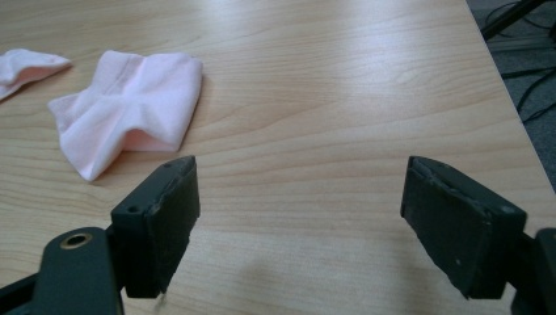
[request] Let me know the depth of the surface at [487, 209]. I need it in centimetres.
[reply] 6.3 centimeters
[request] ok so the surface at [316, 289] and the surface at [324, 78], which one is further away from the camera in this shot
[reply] the surface at [324, 78]
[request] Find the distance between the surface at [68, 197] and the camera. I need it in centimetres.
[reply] 16.5 centimeters
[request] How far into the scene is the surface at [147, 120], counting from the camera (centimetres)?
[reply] 16.6 centimeters
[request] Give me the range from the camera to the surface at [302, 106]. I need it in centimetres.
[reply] 17.0 centimeters
